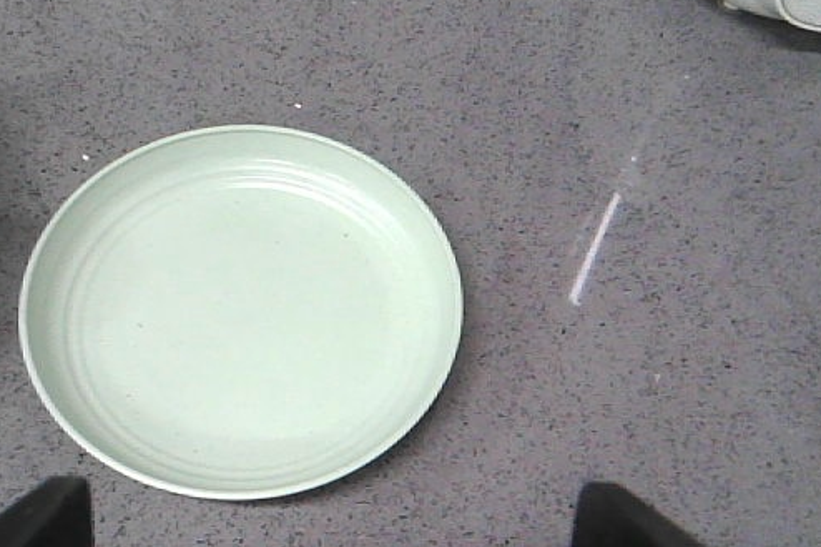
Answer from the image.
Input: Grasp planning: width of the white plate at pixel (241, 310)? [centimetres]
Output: I'd put it at 19.5 centimetres.
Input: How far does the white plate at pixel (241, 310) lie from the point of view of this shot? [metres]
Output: I'd say 0.392 metres.
